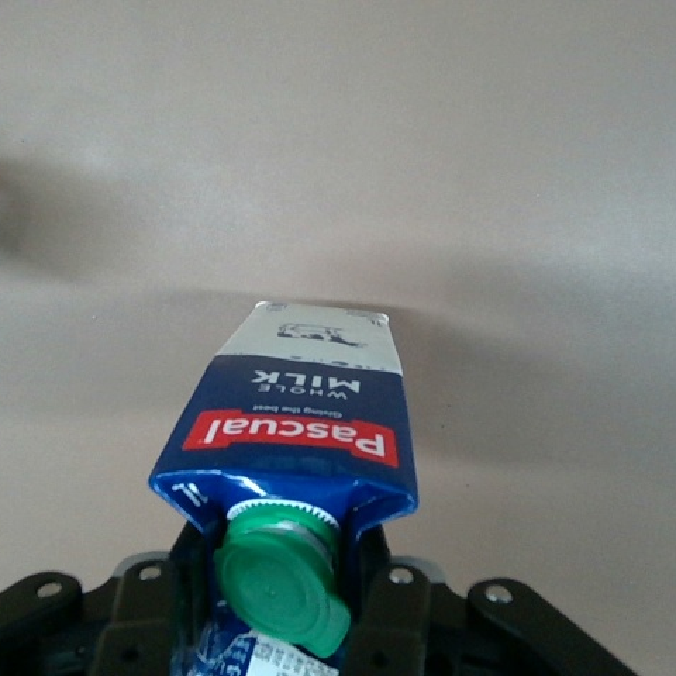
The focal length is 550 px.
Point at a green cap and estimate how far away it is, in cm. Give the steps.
Location: (275, 556)
Endpoints: (263, 631), (316, 516)
Apparent size = √((316 − 263)² + (631 − 516)²) = 127 px
Real size ≈ 3.0 cm
Depth = focal length × real size ÷ apparent size = 550 × 3.0 ÷ 127 = 13.0 cm
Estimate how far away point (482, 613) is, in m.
0.10
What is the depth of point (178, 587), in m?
0.11
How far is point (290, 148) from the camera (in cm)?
37.5
